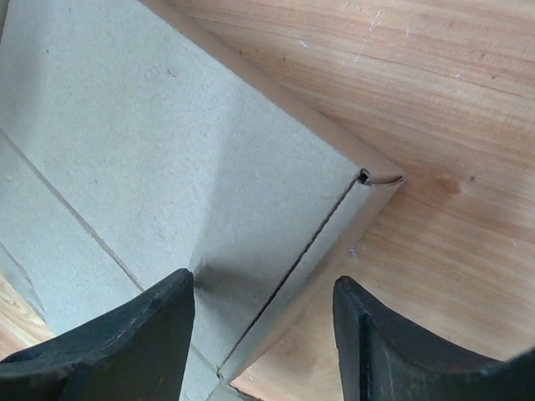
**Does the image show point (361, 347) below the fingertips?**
Yes.

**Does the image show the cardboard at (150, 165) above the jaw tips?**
Yes.

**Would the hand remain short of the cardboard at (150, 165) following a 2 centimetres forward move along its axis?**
Yes.

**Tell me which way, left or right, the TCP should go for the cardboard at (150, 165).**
Easy: left.

